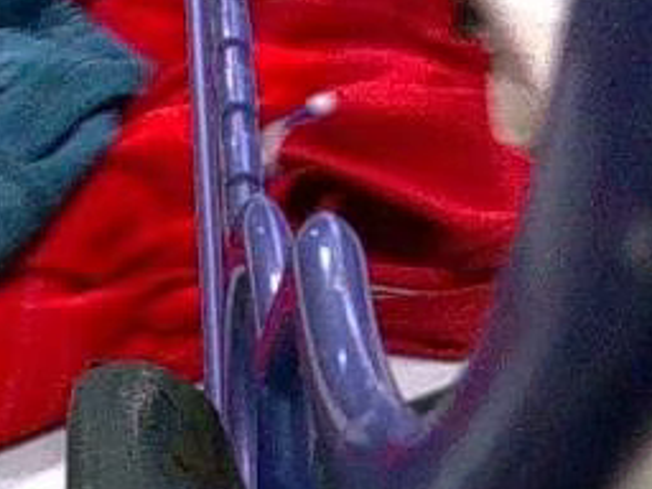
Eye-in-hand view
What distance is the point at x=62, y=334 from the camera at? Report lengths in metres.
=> 0.32 m
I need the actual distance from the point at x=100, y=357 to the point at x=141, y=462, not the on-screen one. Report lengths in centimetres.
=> 26 cm
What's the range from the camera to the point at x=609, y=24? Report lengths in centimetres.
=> 6 cm
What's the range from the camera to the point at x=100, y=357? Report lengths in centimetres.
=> 33 cm
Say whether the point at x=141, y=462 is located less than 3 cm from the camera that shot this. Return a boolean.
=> false
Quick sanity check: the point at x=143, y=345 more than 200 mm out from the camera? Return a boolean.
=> true
